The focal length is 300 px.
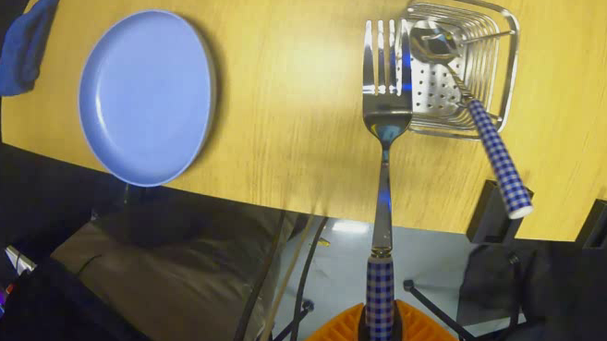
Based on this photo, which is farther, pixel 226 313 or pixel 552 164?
pixel 226 313

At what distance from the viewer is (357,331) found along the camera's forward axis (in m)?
0.103

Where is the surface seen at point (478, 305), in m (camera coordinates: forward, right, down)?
(1.114, 0.784, 0.737)

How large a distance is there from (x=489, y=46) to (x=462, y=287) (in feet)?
4.257

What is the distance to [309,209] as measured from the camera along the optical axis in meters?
0.324

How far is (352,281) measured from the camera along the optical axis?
126.4cm

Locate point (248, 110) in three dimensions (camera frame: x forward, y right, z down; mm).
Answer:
(297, -58, -68)

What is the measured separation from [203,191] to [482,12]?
36.7 cm

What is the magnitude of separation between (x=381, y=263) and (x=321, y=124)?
0.658ft

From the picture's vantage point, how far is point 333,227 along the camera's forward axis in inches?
46.99

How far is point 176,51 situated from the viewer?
0.920 feet

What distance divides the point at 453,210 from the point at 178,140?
1.024ft

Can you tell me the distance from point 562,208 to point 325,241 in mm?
1012

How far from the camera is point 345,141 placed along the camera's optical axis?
29.1cm

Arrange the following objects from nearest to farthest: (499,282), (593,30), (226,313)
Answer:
(593,30) < (226,313) < (499,282)

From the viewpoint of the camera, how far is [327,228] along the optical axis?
47.10 inches

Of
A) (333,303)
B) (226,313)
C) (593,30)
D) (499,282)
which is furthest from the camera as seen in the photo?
(333,303)

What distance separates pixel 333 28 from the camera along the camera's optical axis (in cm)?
25.4

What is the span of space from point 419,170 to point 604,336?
815 millimetres

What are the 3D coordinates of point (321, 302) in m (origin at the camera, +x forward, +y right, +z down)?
(1.338, 0.054, 0.726)

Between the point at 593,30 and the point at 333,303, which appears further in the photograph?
the point at 333,303

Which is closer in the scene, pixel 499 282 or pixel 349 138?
pixel 349 138

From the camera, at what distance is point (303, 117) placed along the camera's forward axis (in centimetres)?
29.0
